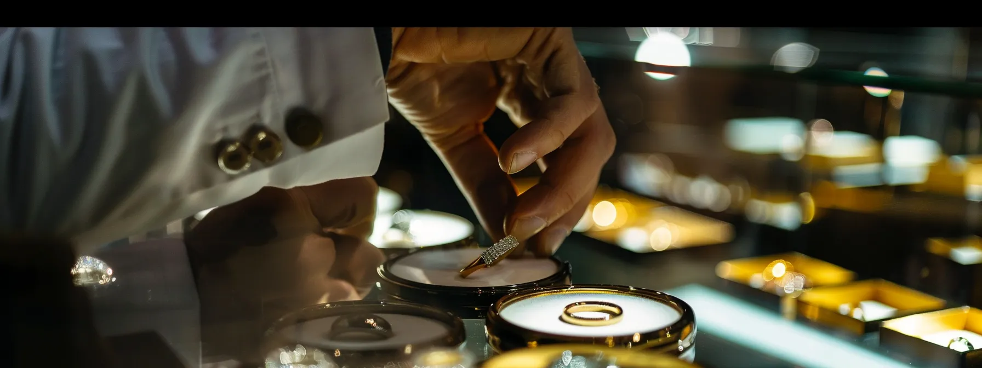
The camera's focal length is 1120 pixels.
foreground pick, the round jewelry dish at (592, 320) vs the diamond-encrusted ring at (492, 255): round jewelry dish
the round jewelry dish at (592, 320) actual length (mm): 59
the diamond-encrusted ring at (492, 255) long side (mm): 23
